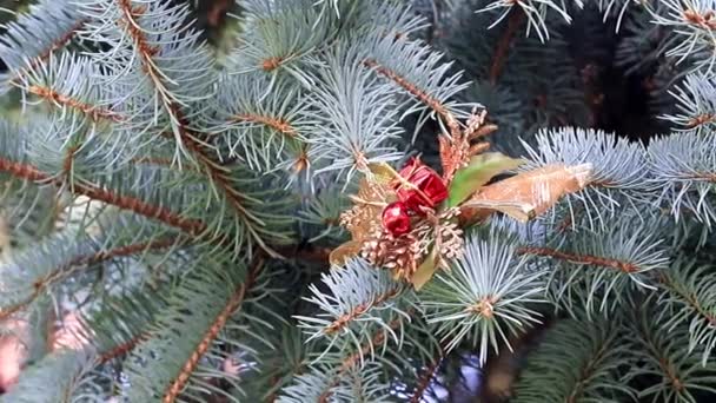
Query: Please tell me the depth of the golden decorative leaf at (528,192) as seen from the camera. In centimetres, please. Round it. Use a full sentence.
Result: Seen from the camera, the golden decorative leaf at (528,192) lies at a depth of 71 cm.
Query: Let me know the depth of the brown twig at (581,258). In centimetres, please. Round it. Use a full sentence.
Result: The brown twig at (581,258) is at a depth of 76 cm.
Query: At what distance from the camera does the decorative floral pick at (445,203) appear in centimetres? Round it. Use a full sentence.
Result: In this image, the depth of the decorative floral pick at (445,203) is roughly 73 cm.
Query: Depth to point (87,183), please. In centimetres, please. Round it. Tell me briefly.
Result: Point (87,183) has a depth from the camera of 88 cm.
Query: Can you measure the golden decorative leaf at (528,192) to the decorative floral pick at (445,203) in centimetres? Round it. Use a full sentence.
Result: The Euclidean distance from the golden decorative leaf at (528,192) to the decorative floral pick at (445,203) measures 5 cm.
Query: How far away does point (306,50) sit from the point where this was shot in centimetres? Round it. Tell me briefly.
Result: The z-distance from the camera to point (306,50) is 78 cm.
Query: How far is point (306,50) from the brown twig at (581,258) in centimetres? Round it. Use a full sentence.
Result: From point (306,50) to the brown twig at (581,258) it is 19 cm.
Query: distance camera point (286,14)
In centimetres, please. Round it. Use a full sentence.
Result: Relative to the camera, point (286,14) sits at a depth of 78 cm.
